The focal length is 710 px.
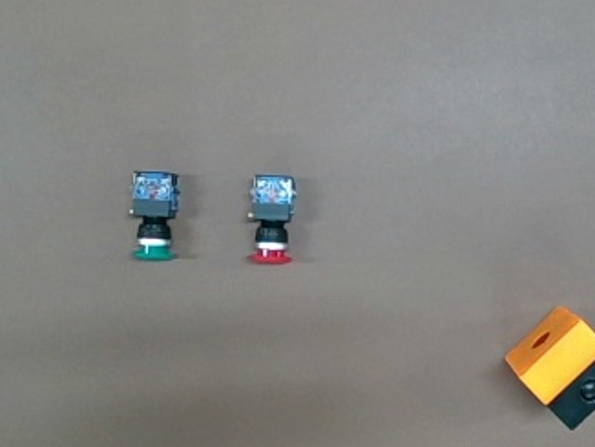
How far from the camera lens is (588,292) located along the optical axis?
2.062 ft

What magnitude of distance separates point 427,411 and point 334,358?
3.98 inches

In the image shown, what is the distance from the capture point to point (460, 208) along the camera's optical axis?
2.094 feet

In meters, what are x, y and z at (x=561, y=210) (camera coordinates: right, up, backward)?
(0.243, 0.012, -0.627)

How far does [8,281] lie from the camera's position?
0.692m

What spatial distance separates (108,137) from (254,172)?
13.8 centimetres

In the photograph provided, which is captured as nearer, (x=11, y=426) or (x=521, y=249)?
(x=521, y=249)

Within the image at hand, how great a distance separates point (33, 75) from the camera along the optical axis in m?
0.678

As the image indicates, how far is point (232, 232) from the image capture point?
0.664 meters

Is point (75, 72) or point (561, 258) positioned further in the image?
point (75, 72)

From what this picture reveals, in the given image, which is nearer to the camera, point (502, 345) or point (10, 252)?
point (502, 345)

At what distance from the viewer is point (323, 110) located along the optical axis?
648mm

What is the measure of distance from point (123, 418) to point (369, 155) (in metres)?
0.340

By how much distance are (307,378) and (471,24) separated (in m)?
0.359

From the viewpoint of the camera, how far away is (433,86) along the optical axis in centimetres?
63.5

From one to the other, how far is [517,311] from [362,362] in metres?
0.152

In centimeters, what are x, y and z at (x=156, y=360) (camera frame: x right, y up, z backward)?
(-13.1, -12.9, -68.0)

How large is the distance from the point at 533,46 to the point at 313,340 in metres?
0.337

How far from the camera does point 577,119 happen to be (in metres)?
0.621

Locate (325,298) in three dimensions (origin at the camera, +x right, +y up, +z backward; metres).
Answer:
(0.028, -0.070, -0.658)

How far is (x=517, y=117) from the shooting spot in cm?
62.7
